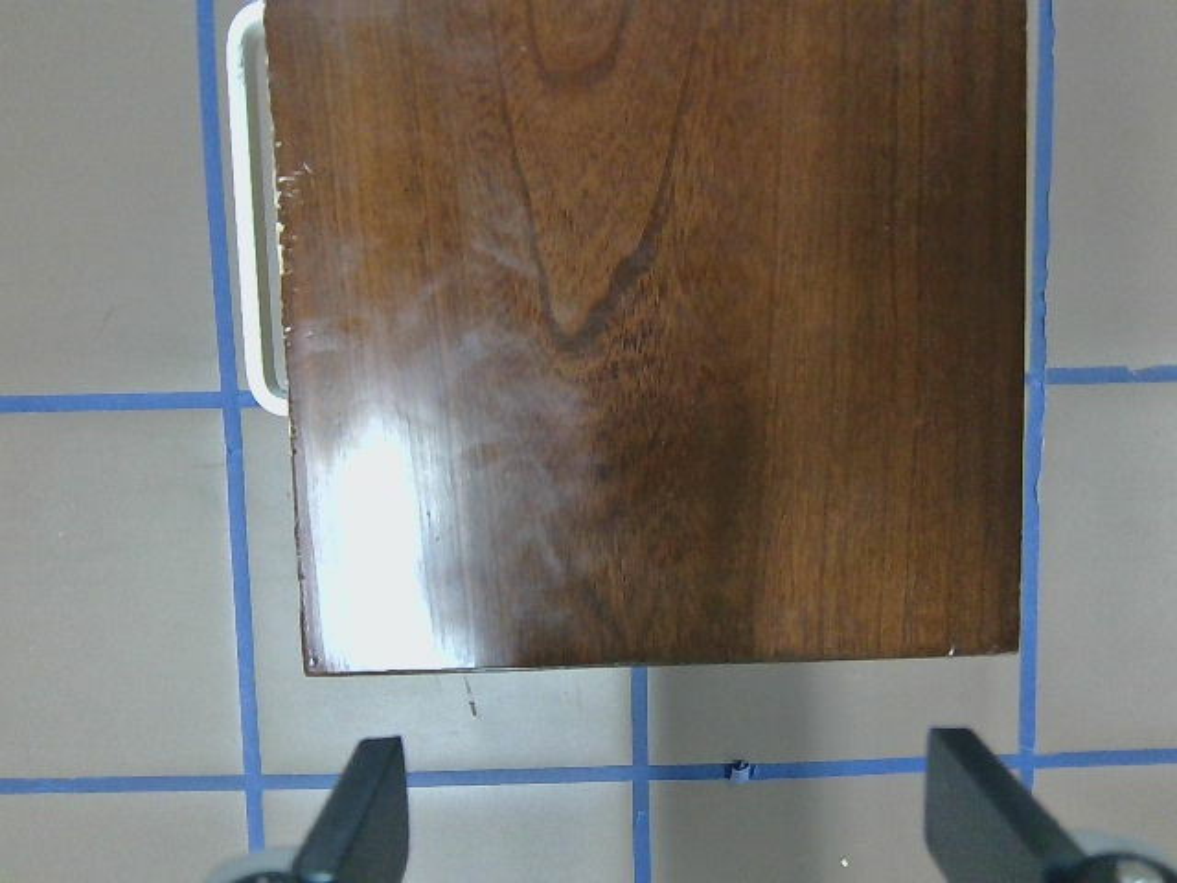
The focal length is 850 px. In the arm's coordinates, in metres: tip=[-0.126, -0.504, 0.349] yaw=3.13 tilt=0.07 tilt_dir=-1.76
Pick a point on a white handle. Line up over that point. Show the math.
White handle: at (247, 37)
Going straight down, the gripper lands at: (626, 582)
Gap right in the image ≈ -0.160 m
Gap up in the image ≈ 0.231 m
Image right, in the arm's axes = (cos(yaw), sin(yaw)) = (cos(3.13), sin(3.13)) = (-1.000, 0.012)
Image up, in the arm's axes = (-sin(yaw), cos(yaw)) = (-0.012, -1.000)
Move = gap right × image right + gap up × image up = -0.160 × (-1.000, 0.012) + 0.231 × (-0.012, -1.000) = (0.157, -0.233) m
Target = tip + move = (-0.126, -0.504) + (0.157, -0.233) = (0.031, -0.737) m
Length of the move = √(0.157² + (-0.233)²) = 0.281 m
Already lined up (within 0.02 m)? 0.281 ≥ 0.02, so no
